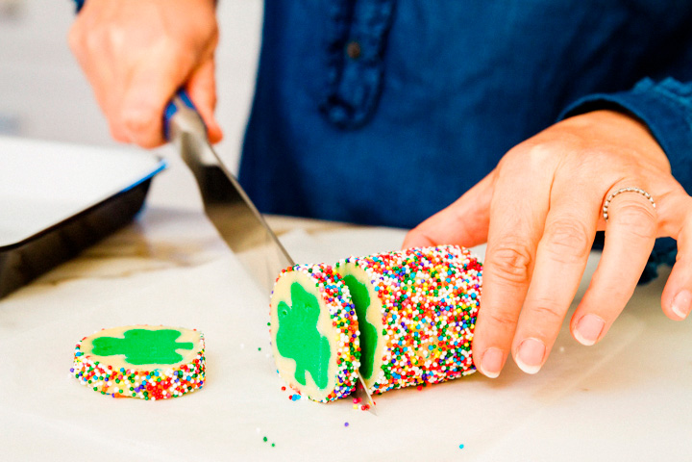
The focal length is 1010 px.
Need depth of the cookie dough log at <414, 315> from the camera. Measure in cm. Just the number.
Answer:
38.8
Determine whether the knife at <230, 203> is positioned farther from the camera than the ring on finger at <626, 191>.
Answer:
yes
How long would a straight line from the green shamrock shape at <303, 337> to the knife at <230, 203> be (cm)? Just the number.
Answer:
12.7
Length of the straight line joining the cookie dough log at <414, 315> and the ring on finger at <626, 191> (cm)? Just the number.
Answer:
9.8
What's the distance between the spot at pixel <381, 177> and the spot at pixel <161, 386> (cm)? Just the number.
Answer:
25.8
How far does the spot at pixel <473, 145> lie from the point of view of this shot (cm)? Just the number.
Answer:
59.3
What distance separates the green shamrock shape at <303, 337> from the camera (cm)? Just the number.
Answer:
39.5
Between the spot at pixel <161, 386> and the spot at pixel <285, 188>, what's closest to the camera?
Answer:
spot at pixel <161, 386>
